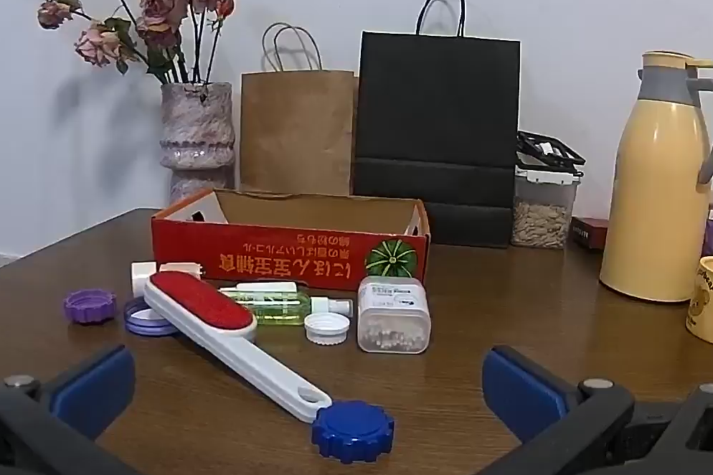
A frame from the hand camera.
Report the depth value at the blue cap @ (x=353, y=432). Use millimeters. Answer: That's 317 millimeters.
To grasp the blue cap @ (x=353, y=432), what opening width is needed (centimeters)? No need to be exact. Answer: Around 5 centimeters across.
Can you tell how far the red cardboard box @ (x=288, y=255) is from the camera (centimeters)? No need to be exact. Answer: The red cardboard box @ (x=288, y=255) sits about 61 centimeters away.
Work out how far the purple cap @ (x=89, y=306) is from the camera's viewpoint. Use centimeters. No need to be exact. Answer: The purple cap @ (x=89, y=306) sits about 49 centimeters away.
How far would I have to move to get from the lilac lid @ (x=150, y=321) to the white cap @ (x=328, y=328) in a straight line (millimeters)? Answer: Looks like 166 millimeters.
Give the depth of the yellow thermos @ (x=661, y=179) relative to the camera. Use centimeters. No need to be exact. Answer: I'd say 55 centimeters.
